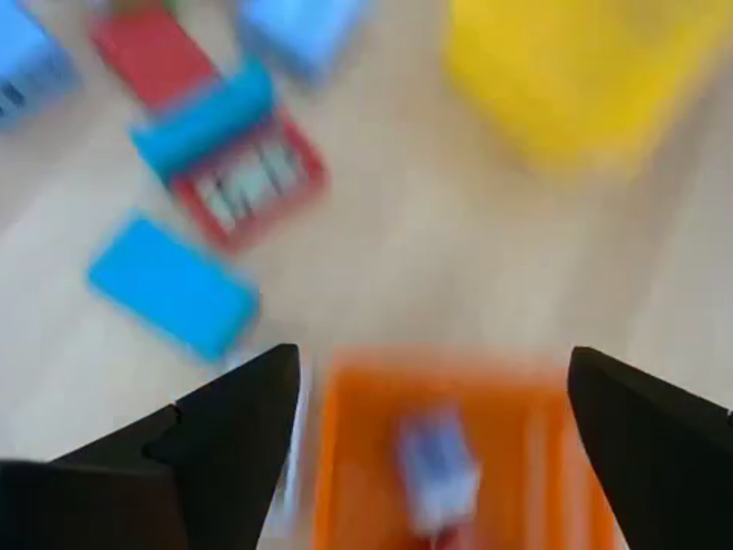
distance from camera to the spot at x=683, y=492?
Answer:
roughly 68 mm
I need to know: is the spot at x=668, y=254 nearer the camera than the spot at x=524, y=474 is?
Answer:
no
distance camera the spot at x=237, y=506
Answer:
roughly 76 mm
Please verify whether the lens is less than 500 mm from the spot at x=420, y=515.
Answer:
yes
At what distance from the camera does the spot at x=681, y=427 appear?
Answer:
roughly 68 mm
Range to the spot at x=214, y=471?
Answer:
roughly 68 mm
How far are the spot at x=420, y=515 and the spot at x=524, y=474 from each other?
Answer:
roughly 56 mm
